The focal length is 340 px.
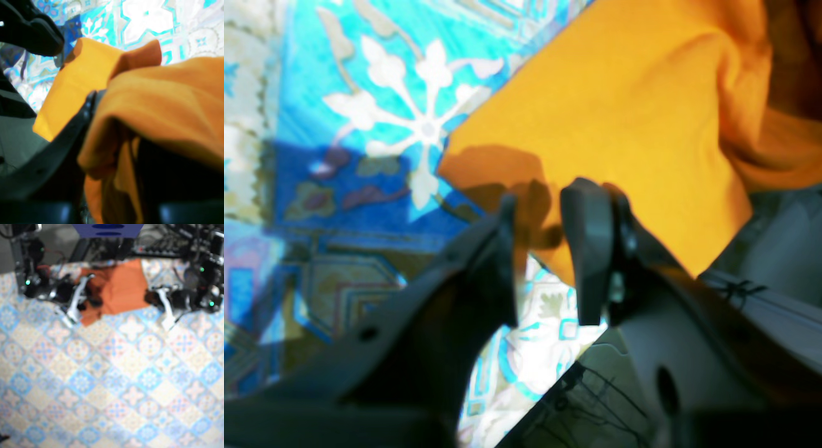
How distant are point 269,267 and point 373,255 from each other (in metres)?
0.032

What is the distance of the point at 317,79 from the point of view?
12.1cm

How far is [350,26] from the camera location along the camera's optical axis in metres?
0.121

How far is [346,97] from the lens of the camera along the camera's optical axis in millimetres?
126

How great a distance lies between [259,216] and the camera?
12.3 centimetres

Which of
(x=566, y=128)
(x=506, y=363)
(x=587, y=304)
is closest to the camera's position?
(x=587, y=304)

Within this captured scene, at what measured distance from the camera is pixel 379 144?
133mm

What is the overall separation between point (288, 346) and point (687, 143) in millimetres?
204

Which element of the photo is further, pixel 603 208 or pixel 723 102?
pixel 723 102

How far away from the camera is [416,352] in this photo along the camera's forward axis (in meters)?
0.066

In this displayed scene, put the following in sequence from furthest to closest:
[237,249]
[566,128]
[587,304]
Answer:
[566,128] → [237,249] → [587,304]

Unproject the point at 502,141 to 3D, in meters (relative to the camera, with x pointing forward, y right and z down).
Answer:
(0.142, -0.008, -0.034)

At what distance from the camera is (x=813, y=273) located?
98.9cm

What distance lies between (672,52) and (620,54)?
0.034m

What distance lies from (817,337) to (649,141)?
17.3 centimetres

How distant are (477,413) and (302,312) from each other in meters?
0.100

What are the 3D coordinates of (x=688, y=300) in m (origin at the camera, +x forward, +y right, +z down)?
(0.065, 0.034, 0.016)

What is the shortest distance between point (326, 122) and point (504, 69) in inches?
2.78

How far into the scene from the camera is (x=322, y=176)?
12.8 centimetres

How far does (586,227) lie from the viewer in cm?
7.9

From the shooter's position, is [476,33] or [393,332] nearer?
[393,332]

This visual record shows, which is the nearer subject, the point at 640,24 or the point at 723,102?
the point at 640,24

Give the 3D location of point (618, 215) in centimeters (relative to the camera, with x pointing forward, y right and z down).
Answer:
(8.3, 2.4, -0.2)
